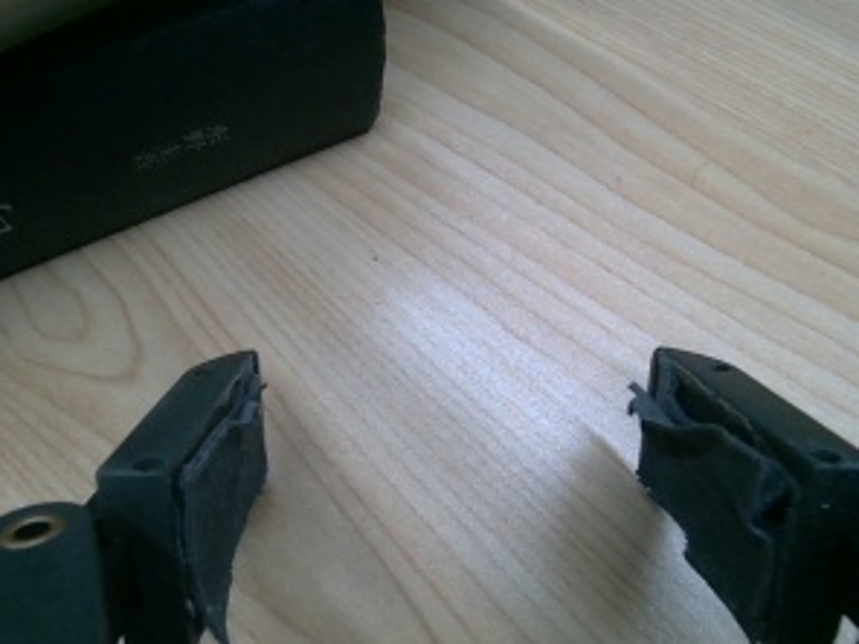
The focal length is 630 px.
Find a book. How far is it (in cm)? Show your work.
Position in the image: (175, 94)
Edge pixels: (29, 41), (106, 232)
Span in pixels = √((106 − 29)² + (232 − 41)²) = 206 px
Physical span ≈ 3.6 cm
Distance from the camera = focal length × physical span ÷ span in pixels = 630 × 3.6 ÷ 206 = 11.0 cm
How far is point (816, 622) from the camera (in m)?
0.066
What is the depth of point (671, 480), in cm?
8.4
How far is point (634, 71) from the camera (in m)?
0.160
